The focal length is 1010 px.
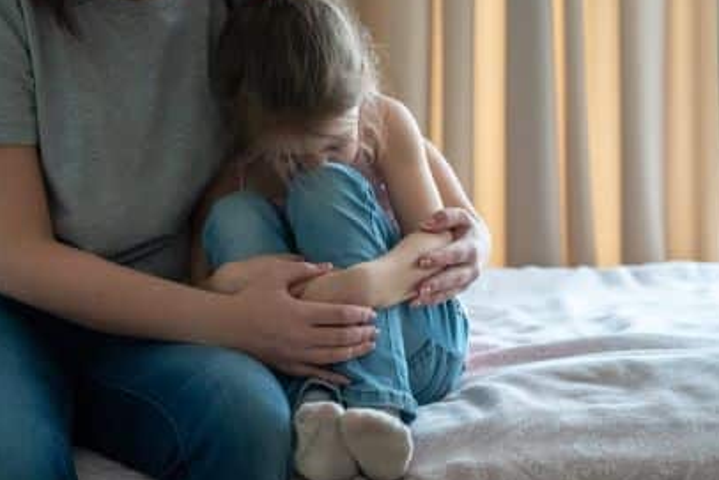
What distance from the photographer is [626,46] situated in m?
2.58

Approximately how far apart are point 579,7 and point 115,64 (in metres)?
1.75

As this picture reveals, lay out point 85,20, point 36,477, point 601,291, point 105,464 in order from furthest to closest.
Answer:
point 601,291 > point 85,20 > point 105,464 > point 36,477

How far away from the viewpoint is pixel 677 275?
1.99 metres

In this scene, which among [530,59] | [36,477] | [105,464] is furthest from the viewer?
[530,59]

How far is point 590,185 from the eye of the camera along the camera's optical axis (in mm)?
2606

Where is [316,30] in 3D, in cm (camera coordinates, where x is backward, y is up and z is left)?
(-109, 23, 5)

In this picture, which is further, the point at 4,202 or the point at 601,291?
the point at 601,291

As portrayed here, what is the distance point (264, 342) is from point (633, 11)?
192cm

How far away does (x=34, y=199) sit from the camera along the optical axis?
1013mm

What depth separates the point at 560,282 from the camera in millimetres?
1972

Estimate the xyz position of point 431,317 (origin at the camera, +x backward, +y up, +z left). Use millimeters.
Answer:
(-1084, -83, -76)

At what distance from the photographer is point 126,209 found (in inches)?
42.2

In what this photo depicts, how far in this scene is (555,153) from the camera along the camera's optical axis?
2.60 m

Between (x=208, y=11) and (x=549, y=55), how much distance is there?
5.17 feet

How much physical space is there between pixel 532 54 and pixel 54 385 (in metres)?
1.91

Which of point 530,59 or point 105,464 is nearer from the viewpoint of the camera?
point 105,464

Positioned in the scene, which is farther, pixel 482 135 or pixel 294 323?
pixel 482 135

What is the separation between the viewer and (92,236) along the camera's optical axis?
107 cm

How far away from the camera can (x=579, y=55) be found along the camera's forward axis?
2.58 metres

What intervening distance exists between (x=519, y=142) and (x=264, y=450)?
1.92 meters

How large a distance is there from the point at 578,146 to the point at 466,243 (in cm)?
155

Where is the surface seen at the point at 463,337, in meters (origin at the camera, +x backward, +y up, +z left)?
(-1.14, -0.11, -0.12)
